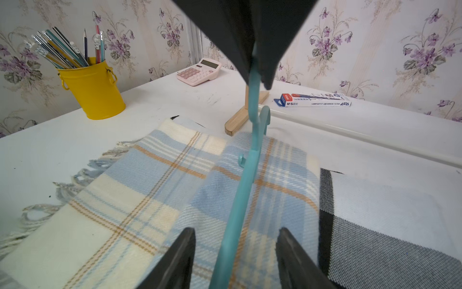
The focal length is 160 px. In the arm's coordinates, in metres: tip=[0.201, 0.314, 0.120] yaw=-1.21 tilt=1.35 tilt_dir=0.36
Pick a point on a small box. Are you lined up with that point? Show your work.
Small box: at (315, 99)
Spot straight below the gripper: (235, 285)
Offset right in the image ~ 0.223 m
Offset up in the image ~ 0.375 m
Image right, in the arm's axes = (cos(yaw), sin(yaw)) = (cos(-1.21), sin(-1.21)) = (0.353, -0.936)
Image up, in the arm's axes = (-sin(yaw), cos(yaw)) = (0.936, 0.353)
Move = offset right * image right + offset up * image up = 0.223 * (0.353, -0.936) + 0.375 * (0.936, 0.353) = (0.430, -0.076) m
New position = tip + move = (0.201, 0.314) + (0.430, -0.076) = (0.631, 0.238) m
Length of the move = sqrt(0.430**2 + (-0.076)**2) = 0.437 m
Lined up (within 0.02 m)? 0.437 >= 0.02, so no
